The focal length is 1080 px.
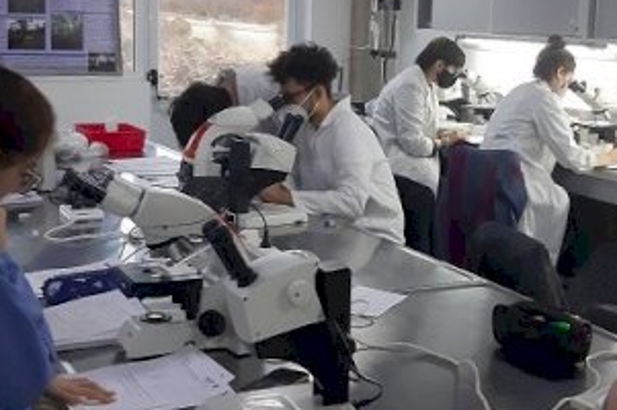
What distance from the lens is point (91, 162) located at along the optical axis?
4072 millimetres

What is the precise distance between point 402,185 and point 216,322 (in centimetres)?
261

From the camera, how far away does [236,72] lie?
161 inches

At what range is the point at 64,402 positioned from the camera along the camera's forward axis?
6.04 ft

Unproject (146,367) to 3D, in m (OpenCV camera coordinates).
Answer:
(-0.30, 0.31, 2.03)

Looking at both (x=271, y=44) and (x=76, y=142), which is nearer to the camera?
(x=76, y=142)

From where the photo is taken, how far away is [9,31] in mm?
6290

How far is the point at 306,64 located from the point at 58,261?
112cm

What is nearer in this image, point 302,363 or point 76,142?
point 302,363

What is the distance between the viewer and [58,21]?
252 inches

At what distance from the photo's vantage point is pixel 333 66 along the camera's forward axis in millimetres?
3602

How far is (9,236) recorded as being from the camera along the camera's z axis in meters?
3.16

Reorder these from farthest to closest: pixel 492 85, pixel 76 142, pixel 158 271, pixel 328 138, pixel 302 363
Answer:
pixel 492 85
pixel 76 142
pixel 328 138
pixel 158 271
pixel 302 363

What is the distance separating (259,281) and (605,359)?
0.79 metres

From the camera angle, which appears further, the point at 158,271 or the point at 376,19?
the point at 376,19

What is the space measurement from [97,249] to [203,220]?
802 mm

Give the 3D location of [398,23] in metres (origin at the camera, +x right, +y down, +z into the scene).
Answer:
(0.57, -1.14, 6.85)

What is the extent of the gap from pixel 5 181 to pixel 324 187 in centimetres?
218

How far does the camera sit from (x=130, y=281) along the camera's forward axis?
2.20 metres

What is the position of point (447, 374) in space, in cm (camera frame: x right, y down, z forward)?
(27, 32, 204)

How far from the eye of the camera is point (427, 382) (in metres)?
2.00

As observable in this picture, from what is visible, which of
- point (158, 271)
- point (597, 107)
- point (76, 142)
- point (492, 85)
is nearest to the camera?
point (158, 271)

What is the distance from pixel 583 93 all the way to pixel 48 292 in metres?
3.33
